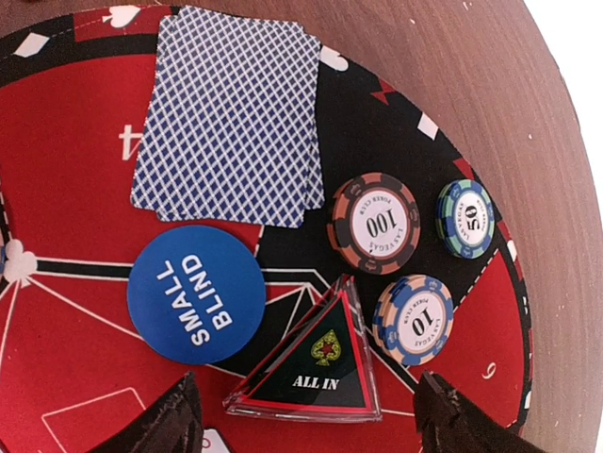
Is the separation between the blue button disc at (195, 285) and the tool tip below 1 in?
No
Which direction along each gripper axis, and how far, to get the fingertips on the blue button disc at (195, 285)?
1.5 in left, 1.1 in up, 0.9 in forward
